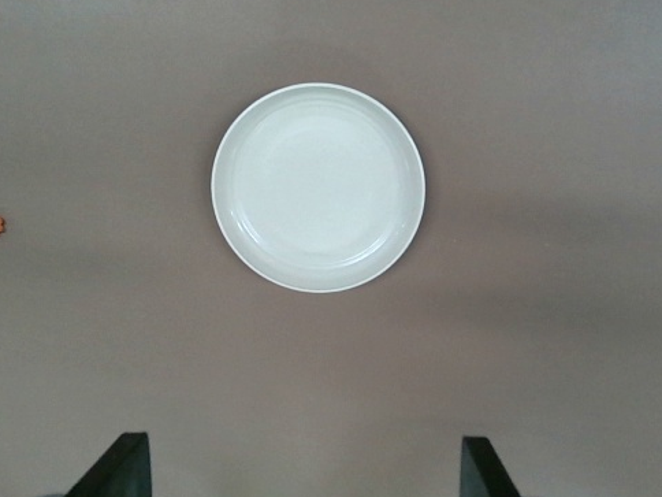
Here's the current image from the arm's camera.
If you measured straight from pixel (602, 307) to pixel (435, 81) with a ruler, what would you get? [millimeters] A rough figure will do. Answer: around 292 mm
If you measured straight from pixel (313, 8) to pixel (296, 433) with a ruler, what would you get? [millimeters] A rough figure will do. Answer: around 448 mm
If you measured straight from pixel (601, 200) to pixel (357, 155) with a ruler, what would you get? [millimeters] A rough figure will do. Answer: around 243 mm
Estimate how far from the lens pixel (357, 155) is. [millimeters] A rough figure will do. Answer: around 500 mm
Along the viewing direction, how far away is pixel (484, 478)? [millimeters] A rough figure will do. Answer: around 121 mm
